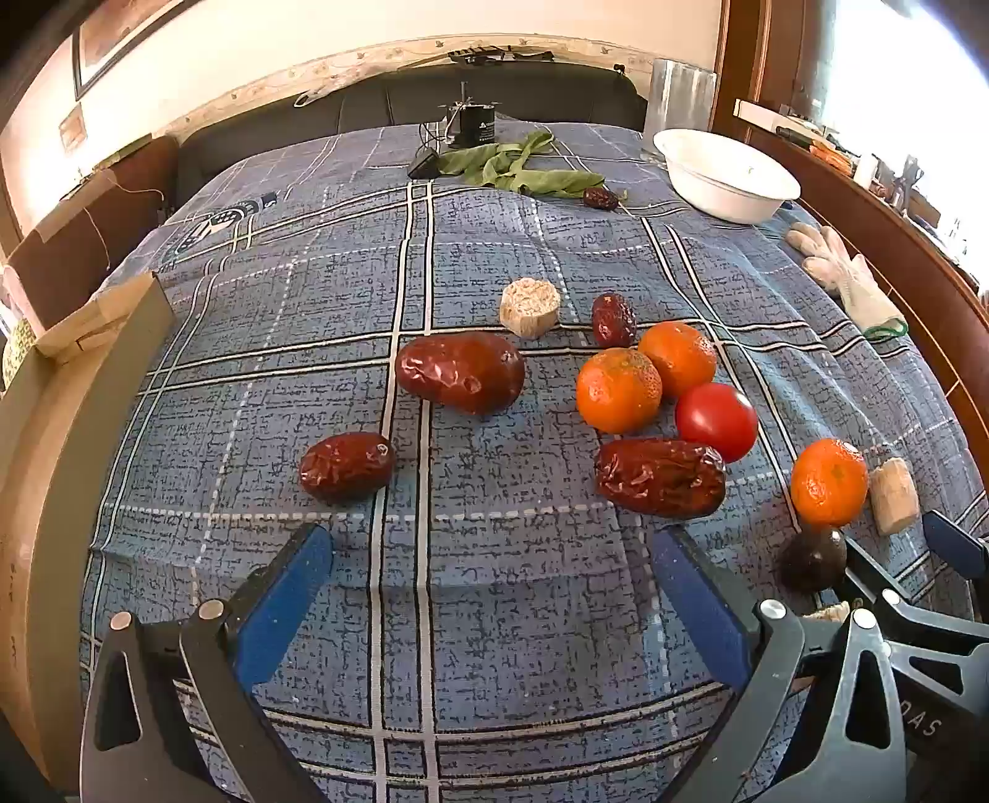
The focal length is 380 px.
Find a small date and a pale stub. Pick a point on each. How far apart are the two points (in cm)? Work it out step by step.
Small date: at (601, 198), depth ≈ 24.6 cm
Pale stub: at (530, 307), depth ≈ 15.5 cm
Difference across the image ≈ 13.6 cm
Depth difference = 24.6 - 15.5 = 9.1 cm
Total distance = sqrt(difference across the image^2 + depth difference^2) = sqrt(13.6^2 + 9.1^2) = 16.4 cm
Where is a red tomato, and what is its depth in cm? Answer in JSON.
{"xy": [717, 420], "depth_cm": 11.2}
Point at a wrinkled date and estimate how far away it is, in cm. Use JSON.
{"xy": [660, 477], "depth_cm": 10.3}
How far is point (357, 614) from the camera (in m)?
0.097
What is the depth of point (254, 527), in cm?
11.1
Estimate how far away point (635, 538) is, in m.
0.112
